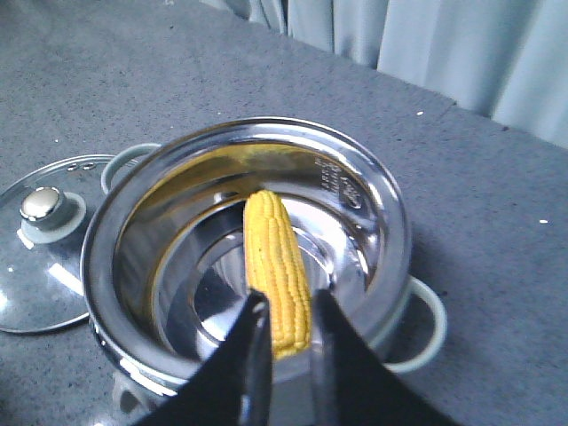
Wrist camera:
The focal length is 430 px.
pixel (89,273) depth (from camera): 0.30 meters
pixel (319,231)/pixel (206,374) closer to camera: pixel (206,374)
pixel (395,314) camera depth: 0.27 meters
